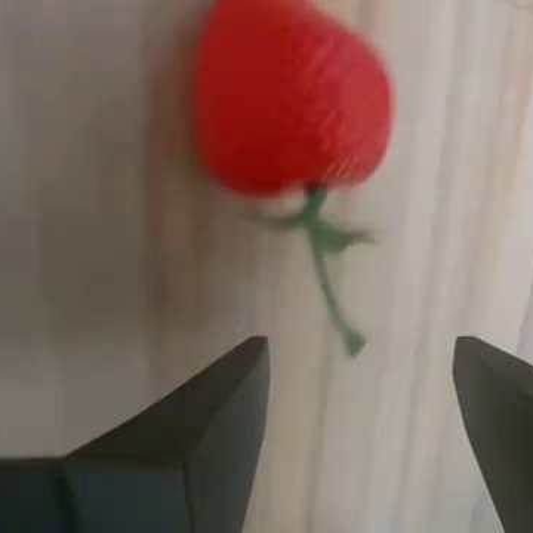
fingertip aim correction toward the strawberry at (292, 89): 0.016 m left, 0.055 m up
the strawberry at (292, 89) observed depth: 0.085 m
